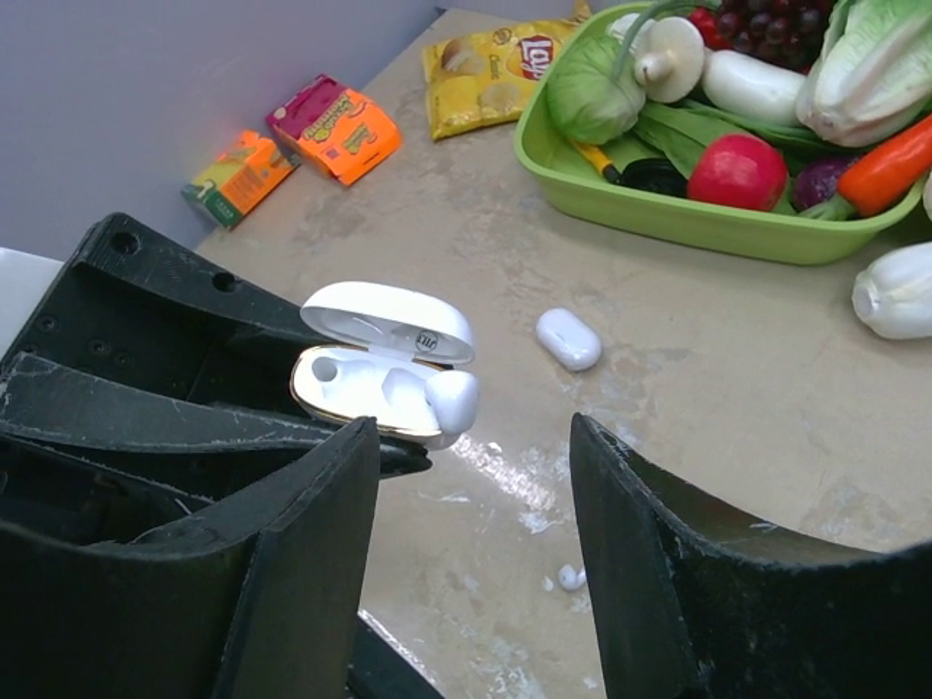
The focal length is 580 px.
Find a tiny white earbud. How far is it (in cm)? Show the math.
Pixel: (452, 392)
Edge pixels: (451, 370), (451, 433)
Apparent span = 433 - 370 = 63 px
Physical span ≈ 1.8 cm
Depth = focal length × physical span / apparent span = 580 × 1.8 / 63 = 16.6 cm
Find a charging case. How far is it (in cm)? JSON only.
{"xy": [396, 334], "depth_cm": 17.3}
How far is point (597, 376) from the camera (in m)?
0.505
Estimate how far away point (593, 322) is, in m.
0.532
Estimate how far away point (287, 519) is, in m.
0.080
